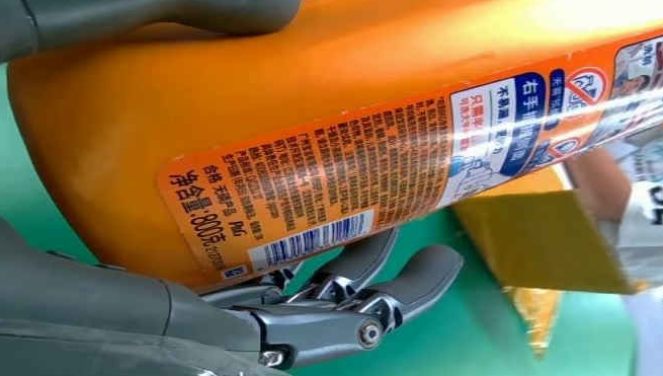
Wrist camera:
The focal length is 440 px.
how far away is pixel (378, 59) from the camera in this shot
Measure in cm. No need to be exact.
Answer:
9
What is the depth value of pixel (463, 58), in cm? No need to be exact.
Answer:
10
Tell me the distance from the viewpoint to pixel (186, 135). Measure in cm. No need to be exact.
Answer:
8
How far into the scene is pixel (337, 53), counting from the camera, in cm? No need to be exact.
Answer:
9
